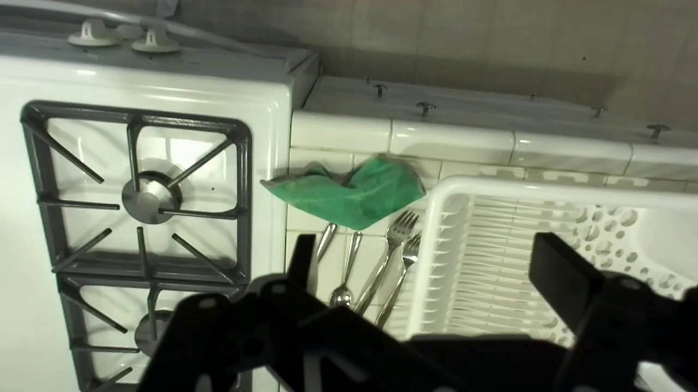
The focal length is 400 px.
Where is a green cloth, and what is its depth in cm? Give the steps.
Location: (355, 196)
Edge pixels: (287, 202), (423, 185)
Span in the image = sqrt((423 - 287)^2 + (202 - 185)^2) = 137 px
Actual span: about 16.3 cm
Distance from the camera = focal length * actual span / span in the image = 400 * 16.3 / 137 = 47.6 cm
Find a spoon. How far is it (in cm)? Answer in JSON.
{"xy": [342, 296], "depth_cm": 56.1}
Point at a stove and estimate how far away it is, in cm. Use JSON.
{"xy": [268, 164], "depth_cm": 49.6}
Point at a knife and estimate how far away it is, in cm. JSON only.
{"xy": [325, 242], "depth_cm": 53.5}
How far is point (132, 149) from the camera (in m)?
0.49
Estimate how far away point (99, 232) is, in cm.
55.8
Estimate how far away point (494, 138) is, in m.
0.47
